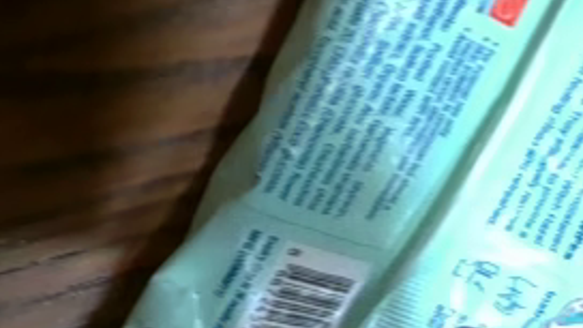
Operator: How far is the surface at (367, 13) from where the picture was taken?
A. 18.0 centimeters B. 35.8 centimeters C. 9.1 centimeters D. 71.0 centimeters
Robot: C
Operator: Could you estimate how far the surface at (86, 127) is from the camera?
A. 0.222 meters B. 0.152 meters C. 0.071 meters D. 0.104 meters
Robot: D
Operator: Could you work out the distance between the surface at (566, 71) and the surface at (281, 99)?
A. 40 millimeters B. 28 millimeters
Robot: A
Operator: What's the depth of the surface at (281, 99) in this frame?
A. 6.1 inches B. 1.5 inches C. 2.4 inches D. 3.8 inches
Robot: D
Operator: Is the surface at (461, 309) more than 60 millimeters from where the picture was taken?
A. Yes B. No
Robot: A
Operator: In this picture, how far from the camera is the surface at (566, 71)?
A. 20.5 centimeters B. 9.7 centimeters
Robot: B
